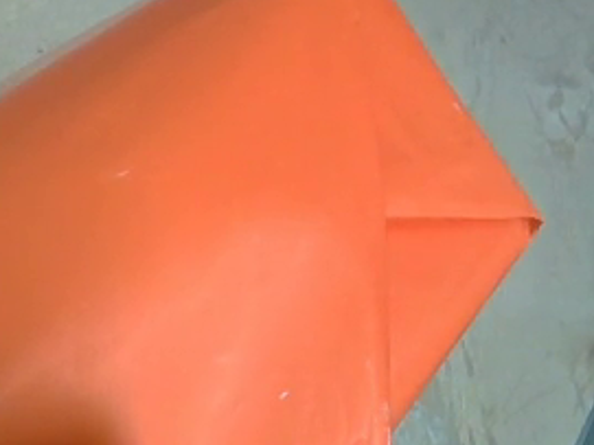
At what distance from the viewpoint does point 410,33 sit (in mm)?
142

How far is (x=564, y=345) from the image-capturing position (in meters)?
0.452

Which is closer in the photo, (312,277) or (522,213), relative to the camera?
(312,277)

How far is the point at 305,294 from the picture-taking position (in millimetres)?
111

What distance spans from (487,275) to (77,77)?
76 millimetres

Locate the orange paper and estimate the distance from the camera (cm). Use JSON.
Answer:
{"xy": [117, 301], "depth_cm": 9.3}

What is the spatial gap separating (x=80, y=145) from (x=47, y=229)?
1.1 centimetres

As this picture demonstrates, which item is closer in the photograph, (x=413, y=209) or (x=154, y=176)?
(x=154, y=176)

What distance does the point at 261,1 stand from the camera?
0.396ft

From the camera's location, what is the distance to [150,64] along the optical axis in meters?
0.106

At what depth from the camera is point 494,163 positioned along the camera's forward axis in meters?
0.148

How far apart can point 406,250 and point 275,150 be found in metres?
0.030

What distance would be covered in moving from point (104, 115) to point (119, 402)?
3.3 centimetres

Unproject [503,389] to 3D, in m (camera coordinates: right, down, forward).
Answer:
(0.091, 0.075, 0.410)

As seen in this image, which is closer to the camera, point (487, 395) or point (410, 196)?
point (410, 196)

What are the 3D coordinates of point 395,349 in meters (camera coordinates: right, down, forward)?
(0.014, 0.018, 0.130)

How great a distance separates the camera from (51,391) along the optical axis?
0.087 meters

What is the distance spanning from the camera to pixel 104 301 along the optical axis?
3.61 inches
